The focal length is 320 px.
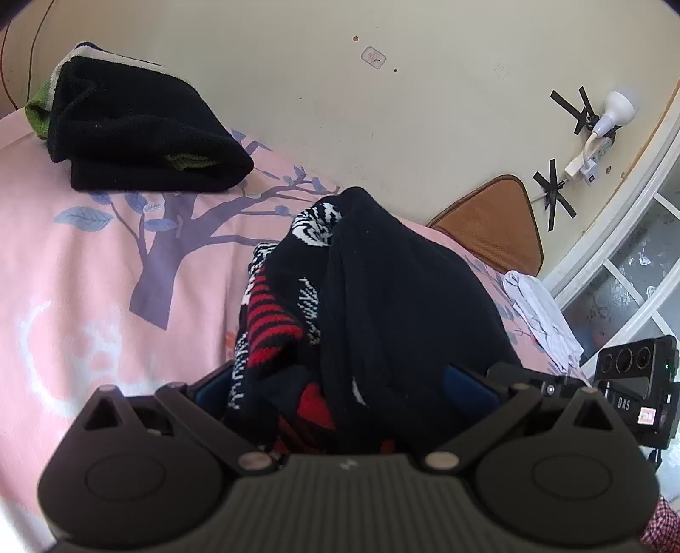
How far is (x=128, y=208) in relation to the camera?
17.6 cm

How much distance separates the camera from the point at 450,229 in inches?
22.75

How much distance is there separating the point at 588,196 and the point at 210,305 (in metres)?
0.851

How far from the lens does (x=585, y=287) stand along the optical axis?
710 millimetres

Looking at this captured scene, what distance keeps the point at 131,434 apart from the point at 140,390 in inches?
2.43

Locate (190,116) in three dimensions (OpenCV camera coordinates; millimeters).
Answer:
(-148, -166, 236)

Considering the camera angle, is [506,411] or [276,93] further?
[276,93]

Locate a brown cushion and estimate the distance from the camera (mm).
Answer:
(493, 221), 585 mm

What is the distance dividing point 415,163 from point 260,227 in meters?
0.333

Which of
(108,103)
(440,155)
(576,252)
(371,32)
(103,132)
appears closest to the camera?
(103,132)

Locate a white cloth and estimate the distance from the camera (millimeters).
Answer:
(539, 315), 504 millimeters

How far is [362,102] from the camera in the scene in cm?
40.0

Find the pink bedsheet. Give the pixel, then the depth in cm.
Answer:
(85, 277), 12.4 cm

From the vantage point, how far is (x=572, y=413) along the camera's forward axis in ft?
0.222

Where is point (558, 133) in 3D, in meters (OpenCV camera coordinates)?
(0.425, -0.324, 0.477)

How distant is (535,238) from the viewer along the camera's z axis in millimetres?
645

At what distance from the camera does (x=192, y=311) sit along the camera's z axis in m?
0.156

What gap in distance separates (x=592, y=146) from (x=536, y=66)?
0.211 metres

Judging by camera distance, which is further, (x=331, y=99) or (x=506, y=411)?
(x=331, y=99)

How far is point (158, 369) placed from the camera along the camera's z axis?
12.1 cm
